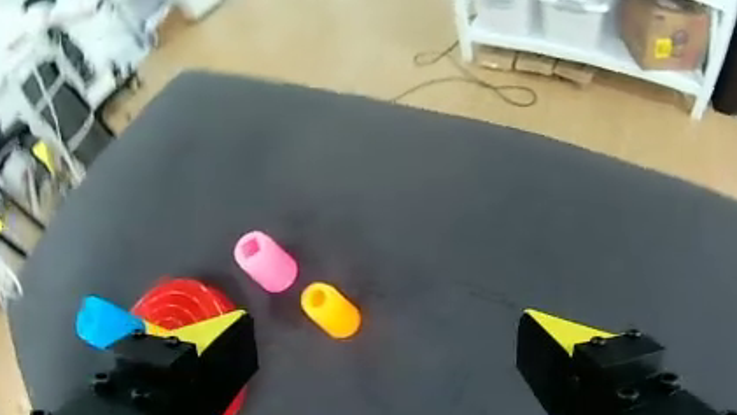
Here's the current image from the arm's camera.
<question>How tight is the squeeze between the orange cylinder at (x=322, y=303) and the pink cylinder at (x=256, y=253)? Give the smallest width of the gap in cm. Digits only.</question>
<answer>5.0</answer>
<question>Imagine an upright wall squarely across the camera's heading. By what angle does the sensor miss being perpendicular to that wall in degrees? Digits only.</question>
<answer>38</answer>
